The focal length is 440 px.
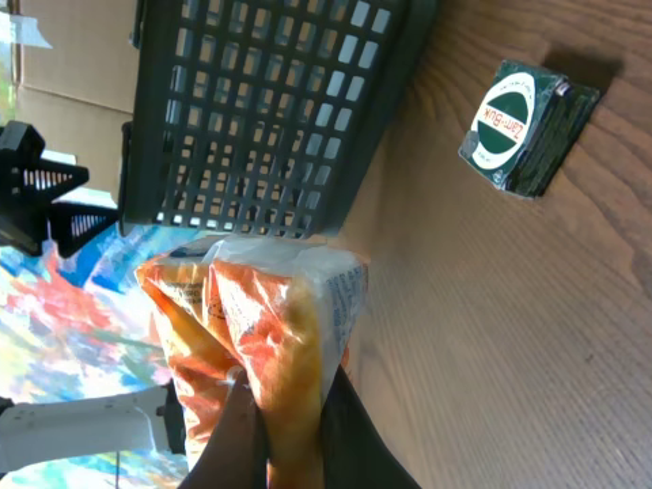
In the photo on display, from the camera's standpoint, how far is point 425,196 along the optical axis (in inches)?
15.16

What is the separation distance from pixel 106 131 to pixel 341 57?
0.626 meters

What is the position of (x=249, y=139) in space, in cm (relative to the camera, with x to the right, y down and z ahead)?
(-8.6, -11.6, 48.1)

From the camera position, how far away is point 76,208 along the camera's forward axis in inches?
18.82

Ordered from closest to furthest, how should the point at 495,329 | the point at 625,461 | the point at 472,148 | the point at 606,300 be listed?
the point at 625,461 < the point at 606,300 < the point at 495,329 < the point at 472,148

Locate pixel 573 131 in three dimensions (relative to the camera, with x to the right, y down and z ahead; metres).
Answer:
(0.126, -0.058, 0.238)

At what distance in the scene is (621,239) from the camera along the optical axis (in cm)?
20.3

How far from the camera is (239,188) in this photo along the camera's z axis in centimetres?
52.0

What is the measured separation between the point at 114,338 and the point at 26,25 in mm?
798

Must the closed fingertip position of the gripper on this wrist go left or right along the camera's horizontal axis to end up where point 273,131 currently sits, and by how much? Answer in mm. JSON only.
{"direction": "left", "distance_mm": 48}

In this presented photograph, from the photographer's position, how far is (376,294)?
1.434ft

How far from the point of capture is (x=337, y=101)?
0.475m

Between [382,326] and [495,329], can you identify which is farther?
[382,326]

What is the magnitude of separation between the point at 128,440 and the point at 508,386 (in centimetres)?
44.0

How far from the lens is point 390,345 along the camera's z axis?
386 millimetres

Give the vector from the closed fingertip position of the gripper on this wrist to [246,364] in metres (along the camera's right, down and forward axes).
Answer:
(-0.005, -0.012, -0.013)

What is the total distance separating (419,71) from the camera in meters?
0.458

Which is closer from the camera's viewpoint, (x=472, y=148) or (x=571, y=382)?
(x=571, y=382)

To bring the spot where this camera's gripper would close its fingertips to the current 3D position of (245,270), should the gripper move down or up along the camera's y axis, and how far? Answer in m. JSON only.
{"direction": "up", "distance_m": 0.029}

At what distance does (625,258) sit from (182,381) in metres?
0.188

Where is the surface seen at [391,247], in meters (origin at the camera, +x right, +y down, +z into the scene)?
(0.061, 0.003, 0.429)

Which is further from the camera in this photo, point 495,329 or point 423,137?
point 423,137

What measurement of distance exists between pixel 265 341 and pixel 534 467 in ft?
0.650

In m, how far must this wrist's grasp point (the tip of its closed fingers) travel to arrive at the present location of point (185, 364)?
0.028

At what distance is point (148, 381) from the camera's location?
4.181 ft

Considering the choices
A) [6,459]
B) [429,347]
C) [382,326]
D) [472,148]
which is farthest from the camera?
[6,459]
